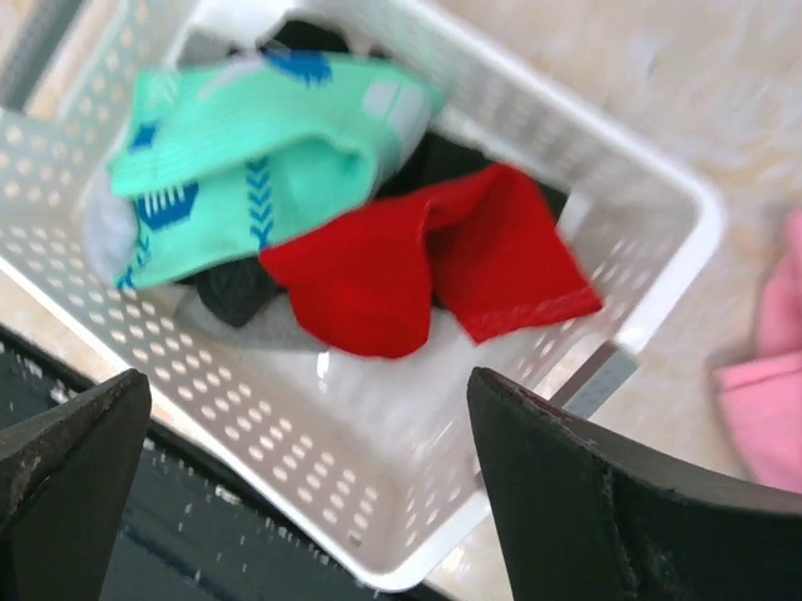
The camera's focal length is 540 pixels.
Operator: If a cursor that belongs on the teal sock at pixel [256, 127] sat on the creased red sock at pixel [419, 264] instead, which way would it be off, left or right?
Robot: Right.
Operator: To move the folded pink cloth at pixel [793, 349] away from the middle of the image, do I slide it right or left?
Robot: Right.
Operator: To centre the white basket at pixel [656, 200] in the photo, should the white basket at pixel [656, 200] be slid left or right, as seen from the camera?
Robot: Left.
Operator: If motion from the black sock at pixel [229, 287]'s position to the creased red sock at pixel [419, 264]'s position continued one more equal step, would it end up to the right or left of the creased red sock at pixel [419, 264]?
Robot: Right.
Operator: Panning which way, left or right, would bring the folded pink cloth at pixel [793, 349] through the centre of the view before it exits?
Robot: Right.
